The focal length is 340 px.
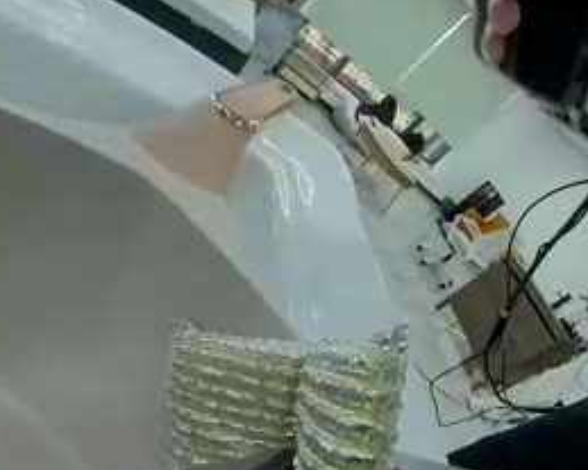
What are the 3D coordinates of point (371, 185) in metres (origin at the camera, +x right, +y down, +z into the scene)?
(0.815, -0.545, 3.609)

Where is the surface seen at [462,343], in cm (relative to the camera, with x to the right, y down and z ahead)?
(136.6, 87.1, 248.8)

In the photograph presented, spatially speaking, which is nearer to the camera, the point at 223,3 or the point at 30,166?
the point at 30,166

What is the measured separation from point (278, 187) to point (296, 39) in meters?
4.198

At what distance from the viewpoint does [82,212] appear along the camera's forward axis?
0.408 feet

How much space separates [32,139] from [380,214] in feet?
10.908

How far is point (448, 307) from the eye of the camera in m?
2.755

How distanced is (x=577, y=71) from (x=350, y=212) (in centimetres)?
17.1

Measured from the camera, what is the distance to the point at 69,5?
0.638 ft

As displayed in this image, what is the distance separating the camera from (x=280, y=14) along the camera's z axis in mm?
3535

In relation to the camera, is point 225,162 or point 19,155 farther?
point 225,162

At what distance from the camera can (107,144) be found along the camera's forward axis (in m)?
0.127

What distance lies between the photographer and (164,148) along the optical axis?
0.145 m

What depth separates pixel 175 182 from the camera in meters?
0.138

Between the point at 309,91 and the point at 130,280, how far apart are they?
463.9 cm

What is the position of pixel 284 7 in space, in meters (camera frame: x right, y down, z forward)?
(-0.133, -2.501, 3.498)

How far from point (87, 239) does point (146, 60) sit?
0.502ft

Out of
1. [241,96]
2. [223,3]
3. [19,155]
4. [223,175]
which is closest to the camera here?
[19,155]

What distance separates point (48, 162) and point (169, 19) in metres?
0.553

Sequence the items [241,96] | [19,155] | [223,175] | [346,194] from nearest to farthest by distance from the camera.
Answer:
[19,155], [223,175], [241,96], [346,194]

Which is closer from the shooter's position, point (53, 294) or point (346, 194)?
point (53, 294)

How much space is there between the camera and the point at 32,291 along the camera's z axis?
4.66 inches

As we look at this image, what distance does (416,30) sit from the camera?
4.182m
